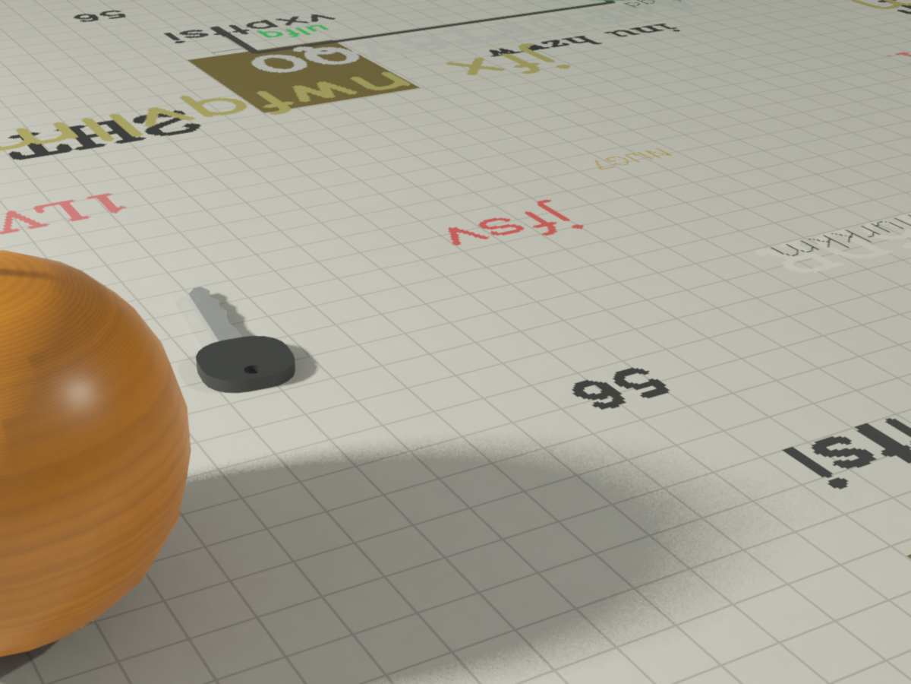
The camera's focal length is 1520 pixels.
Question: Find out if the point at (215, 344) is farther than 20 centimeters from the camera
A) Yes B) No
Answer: A

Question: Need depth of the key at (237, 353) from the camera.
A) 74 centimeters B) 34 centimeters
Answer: B

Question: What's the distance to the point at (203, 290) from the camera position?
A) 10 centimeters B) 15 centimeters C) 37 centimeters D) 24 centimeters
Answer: C

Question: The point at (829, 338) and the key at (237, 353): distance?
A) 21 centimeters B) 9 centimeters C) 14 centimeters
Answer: C

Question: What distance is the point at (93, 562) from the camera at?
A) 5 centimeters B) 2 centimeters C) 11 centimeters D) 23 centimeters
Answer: D

